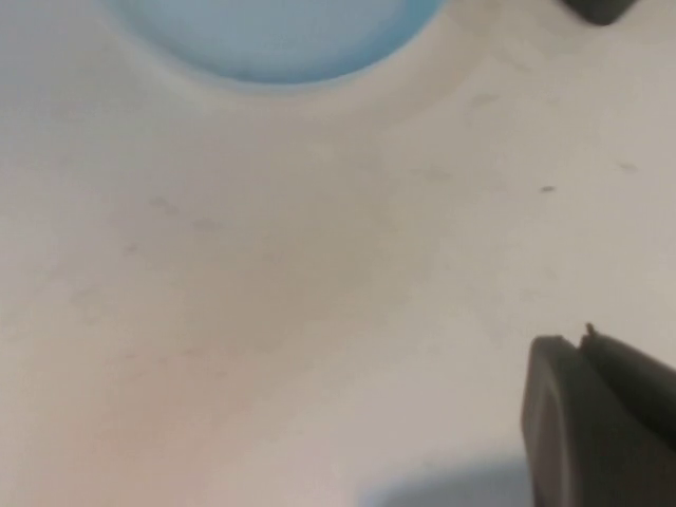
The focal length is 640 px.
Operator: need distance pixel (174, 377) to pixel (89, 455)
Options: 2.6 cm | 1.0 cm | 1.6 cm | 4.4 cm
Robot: 4.4 cm
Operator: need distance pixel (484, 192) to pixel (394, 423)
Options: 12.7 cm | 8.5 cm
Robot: 12.7 cm
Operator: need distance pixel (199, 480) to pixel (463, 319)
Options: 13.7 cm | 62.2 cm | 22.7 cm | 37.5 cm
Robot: 13.7 cm
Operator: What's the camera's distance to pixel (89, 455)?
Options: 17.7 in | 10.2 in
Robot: 10.2 in
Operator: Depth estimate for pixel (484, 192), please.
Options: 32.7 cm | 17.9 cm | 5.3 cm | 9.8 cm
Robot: 32.7 cm
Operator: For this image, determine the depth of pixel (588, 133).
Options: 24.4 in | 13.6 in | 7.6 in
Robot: 13.6 in
